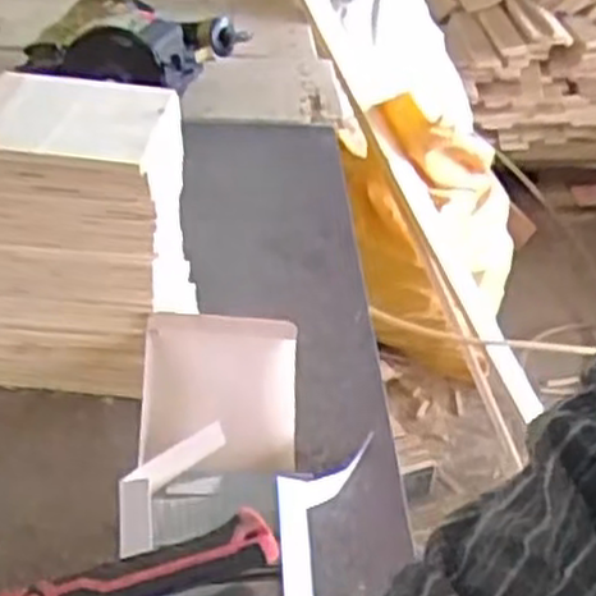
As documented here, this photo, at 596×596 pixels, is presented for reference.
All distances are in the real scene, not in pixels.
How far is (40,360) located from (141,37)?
1.532 ft

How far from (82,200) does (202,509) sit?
24.2 centimetres

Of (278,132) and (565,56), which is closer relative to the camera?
(278,132)

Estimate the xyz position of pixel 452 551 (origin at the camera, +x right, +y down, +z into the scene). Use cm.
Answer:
(6.1, 10.1, 37.8)

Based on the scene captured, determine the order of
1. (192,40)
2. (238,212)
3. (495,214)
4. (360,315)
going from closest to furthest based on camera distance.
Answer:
(360,315) → (238,212) → (192,40) → (495,214)

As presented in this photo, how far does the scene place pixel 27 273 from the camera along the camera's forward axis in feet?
2.47

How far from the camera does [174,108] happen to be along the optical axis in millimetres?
749

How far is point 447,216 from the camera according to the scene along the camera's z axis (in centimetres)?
168.8

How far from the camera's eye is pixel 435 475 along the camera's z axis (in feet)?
5.68

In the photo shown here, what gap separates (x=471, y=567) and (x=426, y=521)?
130.9 cm

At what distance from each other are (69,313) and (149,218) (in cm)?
11.6

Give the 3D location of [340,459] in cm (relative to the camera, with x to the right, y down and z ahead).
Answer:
(3.4, 13.0, 76.6)

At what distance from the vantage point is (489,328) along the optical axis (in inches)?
74.45

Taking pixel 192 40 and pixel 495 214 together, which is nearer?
pixel 192 40

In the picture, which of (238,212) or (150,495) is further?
(238,212)

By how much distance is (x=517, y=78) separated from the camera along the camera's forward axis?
2.50 meters

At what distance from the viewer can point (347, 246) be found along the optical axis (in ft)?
3.33

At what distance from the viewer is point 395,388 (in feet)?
6.32

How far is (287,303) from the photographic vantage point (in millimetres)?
930

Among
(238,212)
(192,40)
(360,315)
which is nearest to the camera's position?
(360,315)

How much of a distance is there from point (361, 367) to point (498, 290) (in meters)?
1.07

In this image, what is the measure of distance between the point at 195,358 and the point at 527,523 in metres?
0.45

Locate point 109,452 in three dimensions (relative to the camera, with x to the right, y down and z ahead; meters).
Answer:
(-0.147, 0.120, 0.757)
